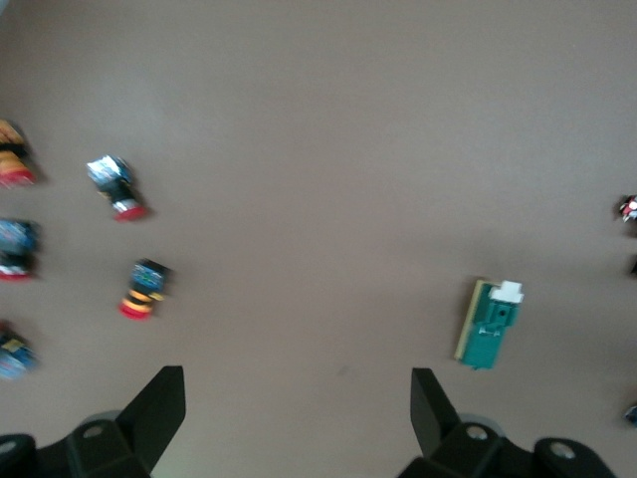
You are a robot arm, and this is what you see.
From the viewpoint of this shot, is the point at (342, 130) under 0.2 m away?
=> no
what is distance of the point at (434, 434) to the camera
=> I'd say 0.120 m.
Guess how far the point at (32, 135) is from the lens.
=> Roughly 0.492 m.
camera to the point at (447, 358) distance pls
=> I'd estimate 0.570 m.
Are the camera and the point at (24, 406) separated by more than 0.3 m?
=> yes
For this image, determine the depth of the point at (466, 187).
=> Approximately 0.526 m.
